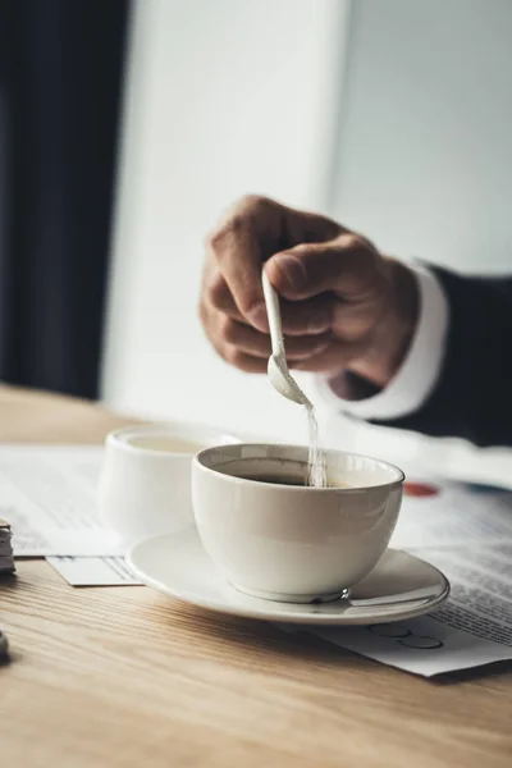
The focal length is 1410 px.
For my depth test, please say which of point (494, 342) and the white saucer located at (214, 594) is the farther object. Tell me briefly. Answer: Point (494, 342) is further away.
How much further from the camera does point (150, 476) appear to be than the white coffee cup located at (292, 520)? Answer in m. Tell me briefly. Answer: Point (150, 476) is 0.096 m farther back.
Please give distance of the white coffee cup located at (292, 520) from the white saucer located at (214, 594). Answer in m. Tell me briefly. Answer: I'd say 0.056 m.
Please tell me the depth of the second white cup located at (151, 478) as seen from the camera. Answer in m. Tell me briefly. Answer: About 0.731 m from the camera.
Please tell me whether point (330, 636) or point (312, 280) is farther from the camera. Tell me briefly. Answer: That's point (312, 280).
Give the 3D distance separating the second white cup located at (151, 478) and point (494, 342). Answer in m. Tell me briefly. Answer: My estimate is 0.434 m.
